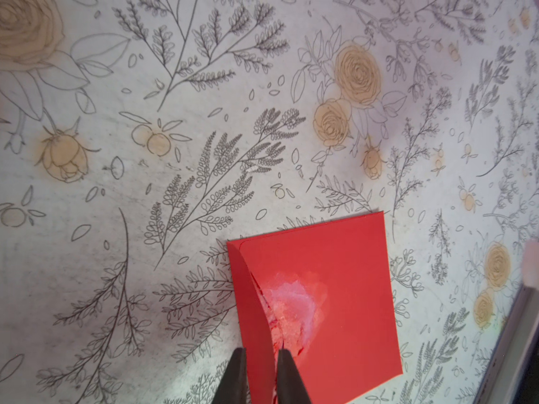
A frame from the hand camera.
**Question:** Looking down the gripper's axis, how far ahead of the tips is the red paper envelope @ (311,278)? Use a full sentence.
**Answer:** Projected onto the approach axis, the distance from the fingertips to the red paper envelope @ (311,278) comes to 4.6 centimeters.

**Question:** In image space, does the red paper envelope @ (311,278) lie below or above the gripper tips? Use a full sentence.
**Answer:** The red paper envelope @ (311,278) appears above the gripper tips in the camera image.

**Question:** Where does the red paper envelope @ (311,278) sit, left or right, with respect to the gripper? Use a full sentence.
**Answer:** To line up with the red paper envelope @ (311,278), the gripper must shift right.

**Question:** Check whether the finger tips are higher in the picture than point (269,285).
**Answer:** No.

